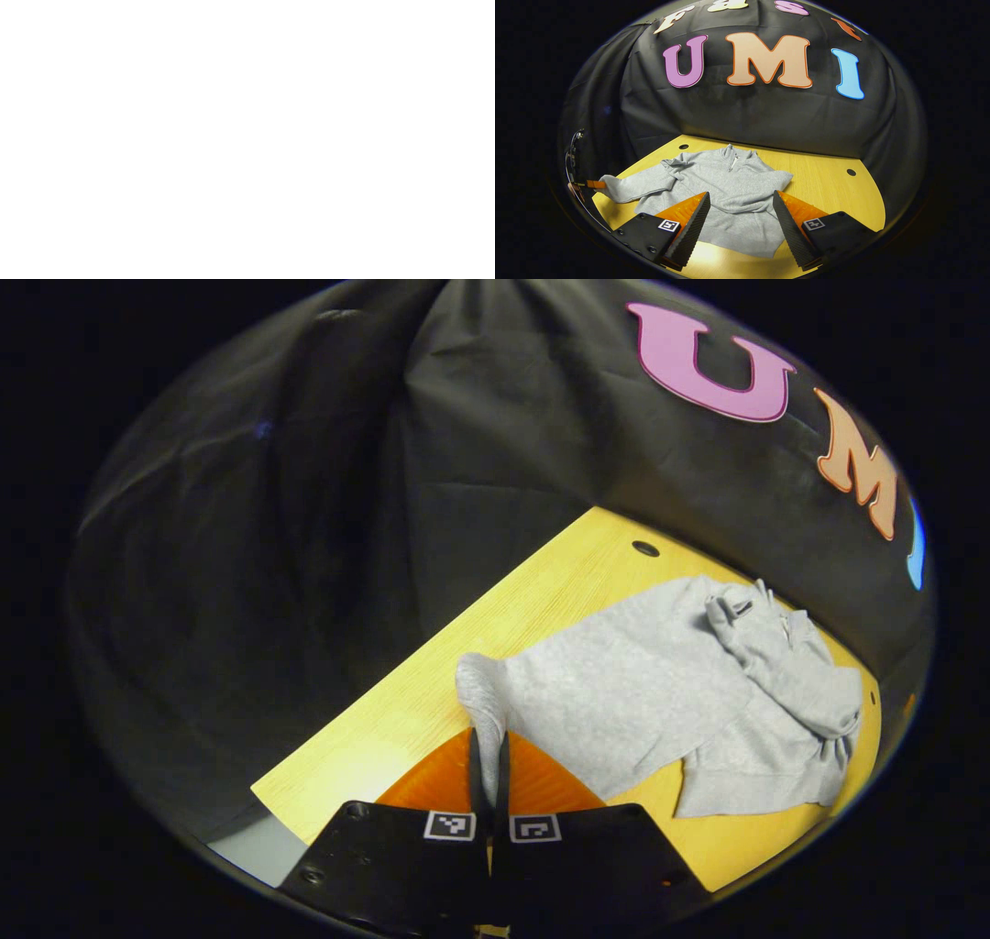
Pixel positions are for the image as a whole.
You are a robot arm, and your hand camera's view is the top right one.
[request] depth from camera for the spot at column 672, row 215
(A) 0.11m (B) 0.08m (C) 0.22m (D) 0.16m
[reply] (B) 0.08m
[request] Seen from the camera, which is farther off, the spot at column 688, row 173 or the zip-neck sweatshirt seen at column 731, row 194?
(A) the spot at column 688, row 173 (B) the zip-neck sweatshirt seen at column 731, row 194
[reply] (A) the spot at column 688, row 173
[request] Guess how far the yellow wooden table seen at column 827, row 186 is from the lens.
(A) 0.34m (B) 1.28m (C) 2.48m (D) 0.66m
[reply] (A) 0.34m
